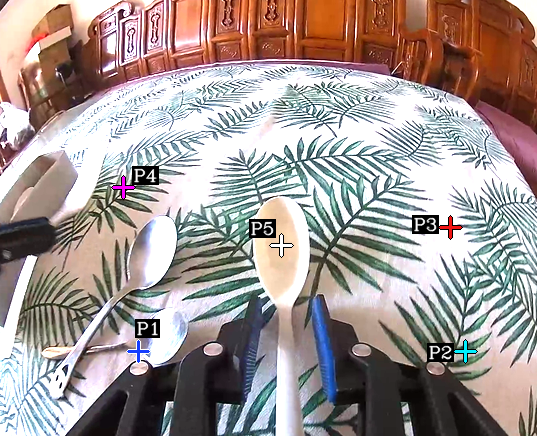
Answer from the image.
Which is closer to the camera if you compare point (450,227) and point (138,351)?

Point (138,351).

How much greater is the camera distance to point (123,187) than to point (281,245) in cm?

7.8 centimetres.

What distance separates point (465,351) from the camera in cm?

8.9 centimetres.

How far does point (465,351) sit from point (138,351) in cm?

18.9 centimetres.

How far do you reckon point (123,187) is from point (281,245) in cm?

17.8 centimetres.

